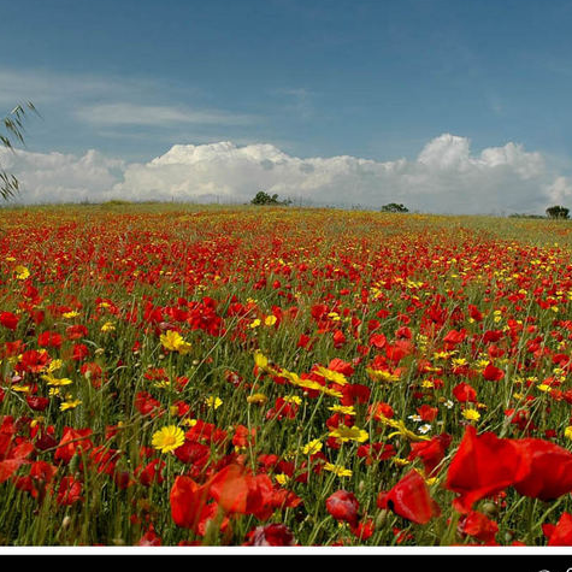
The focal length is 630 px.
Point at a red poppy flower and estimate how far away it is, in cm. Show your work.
Position in the image: (484, 467)
Opposite edges: (449, 489), (519, 446)
Size in pixels = √((519 - 449)² + (489 - 446)²) = 82 px
Physical size ≈ 4.8 cm
Distance = focal length · physical size / size in pixels = 630 · 4.8 / 82 = 36.9 cm
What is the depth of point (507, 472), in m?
0.368
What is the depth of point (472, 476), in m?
0.375
